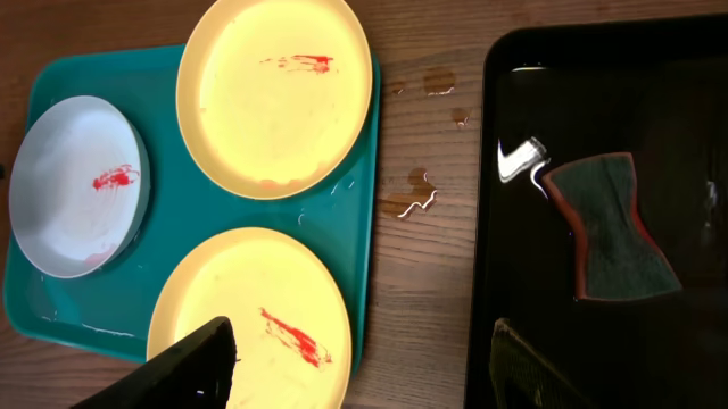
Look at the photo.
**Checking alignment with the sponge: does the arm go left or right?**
right

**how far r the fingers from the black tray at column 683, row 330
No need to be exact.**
25 centimeters

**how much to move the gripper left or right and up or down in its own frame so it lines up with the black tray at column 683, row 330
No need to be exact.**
20 centimeters right / 10 centimeters down

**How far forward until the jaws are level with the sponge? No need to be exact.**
13 centimeters

